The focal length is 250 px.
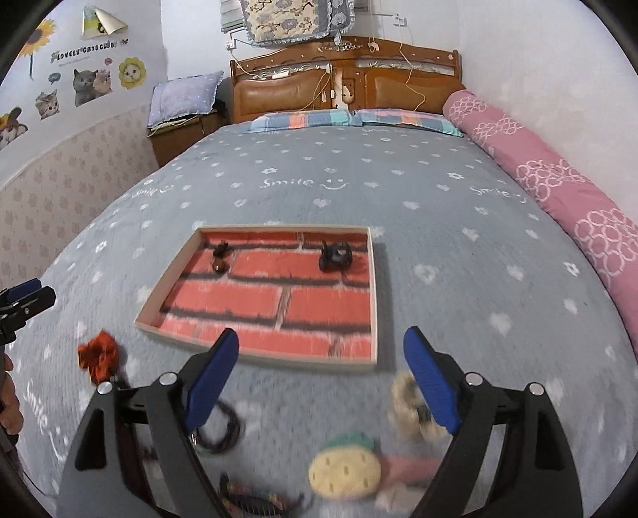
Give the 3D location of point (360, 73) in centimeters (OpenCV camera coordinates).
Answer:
(29.2, -135.5, 136.9)

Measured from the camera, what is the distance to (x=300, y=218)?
50.1cm

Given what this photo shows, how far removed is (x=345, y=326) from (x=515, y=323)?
9.98 inches

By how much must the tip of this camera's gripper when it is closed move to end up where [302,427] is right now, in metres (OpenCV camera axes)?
(-0.020, 0.135, 0.082)

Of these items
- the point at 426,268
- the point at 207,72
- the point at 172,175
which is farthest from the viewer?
the point at 207,72

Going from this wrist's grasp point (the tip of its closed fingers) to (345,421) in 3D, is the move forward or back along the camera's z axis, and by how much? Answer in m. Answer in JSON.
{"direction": "forward", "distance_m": 0.085}

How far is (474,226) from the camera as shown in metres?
0.446

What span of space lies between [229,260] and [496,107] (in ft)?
5.079

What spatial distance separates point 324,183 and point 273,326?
0.445 meters

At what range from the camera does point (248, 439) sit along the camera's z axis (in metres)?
0.200

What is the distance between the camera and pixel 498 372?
0.220m

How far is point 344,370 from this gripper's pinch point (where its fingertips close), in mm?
150

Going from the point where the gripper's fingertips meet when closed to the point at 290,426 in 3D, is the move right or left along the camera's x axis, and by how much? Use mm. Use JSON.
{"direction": "left", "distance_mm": 32}

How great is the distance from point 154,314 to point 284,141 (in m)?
0.962

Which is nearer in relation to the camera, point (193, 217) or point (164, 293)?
point (164, 293)

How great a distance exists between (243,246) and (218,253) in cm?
5.1

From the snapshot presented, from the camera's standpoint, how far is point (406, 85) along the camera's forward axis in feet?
4.342

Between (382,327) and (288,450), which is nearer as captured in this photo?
(288,450)

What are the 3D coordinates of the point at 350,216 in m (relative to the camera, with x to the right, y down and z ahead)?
(0.062, -0.092, 0.497)

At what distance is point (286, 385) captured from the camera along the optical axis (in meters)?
0.249

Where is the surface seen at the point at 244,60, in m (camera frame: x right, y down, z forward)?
(-0.607, -1.621, 1.414)

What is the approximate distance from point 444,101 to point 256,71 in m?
1.442

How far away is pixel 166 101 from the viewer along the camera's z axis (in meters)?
1.383

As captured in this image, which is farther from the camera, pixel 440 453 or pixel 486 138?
pixel 486 138

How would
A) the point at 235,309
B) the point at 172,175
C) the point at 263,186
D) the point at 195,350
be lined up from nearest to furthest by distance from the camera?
1. the point at 195,350
2. the point at 235,309
3. the point at 263,186
4. the point at 172,175

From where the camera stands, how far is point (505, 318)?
275 mm

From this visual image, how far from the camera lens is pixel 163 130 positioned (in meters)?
1.466
